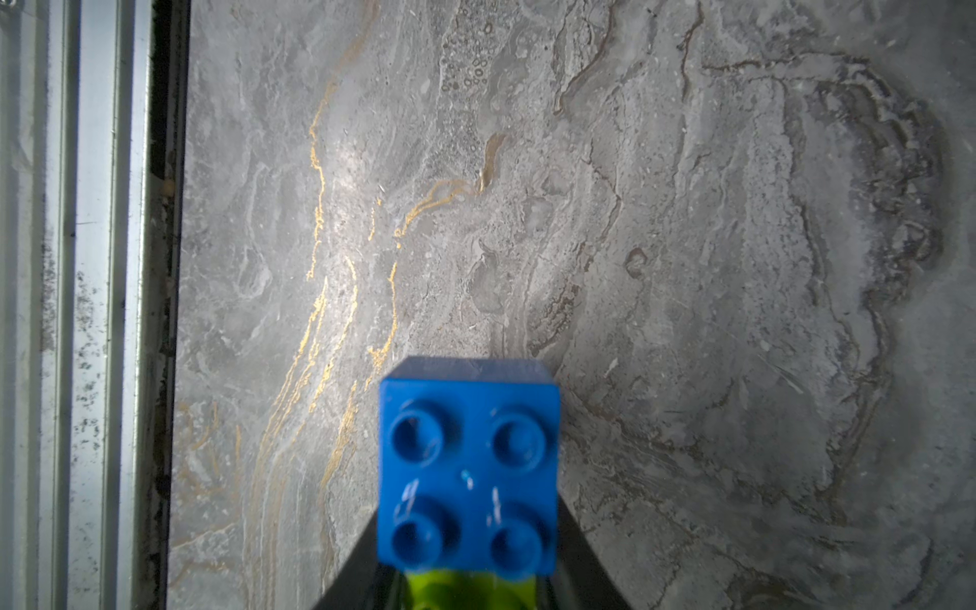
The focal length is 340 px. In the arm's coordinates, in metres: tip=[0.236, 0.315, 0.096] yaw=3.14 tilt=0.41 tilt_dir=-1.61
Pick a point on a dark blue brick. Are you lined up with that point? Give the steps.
Dark blue brick: at (471, 463)
Going straight down, the gripper lands at: (475, 493)
Offset right in the picture ≈ -0.002 m
Offset up in the picture ≈ 0.025 m
Picture right, in the arm's axes = (cos(yaw), sin(yaw)) = (cos(3.14), sin(3.14)) = (-1.000, 0.002)
Picture up, in the arm's axes = (-sin(yaw), cos(yaw)) = (-0.002, -1.000)
Move = offset right · picture right + offset up · picture up = -0.002 · (-1.000, 0.002) + 0.025 · (-0.002, -1.000) = (0.002, -0.025) m
Target = tip + move = (0.236, 0.315) + (0.002, -0.025) = (0.238, 0.290) m
Distance to move = √(0.002² + (-0.025)²) = 0.025 m
Lined up (within 0.02 m)? 0.025 ≥ 0.02, so no
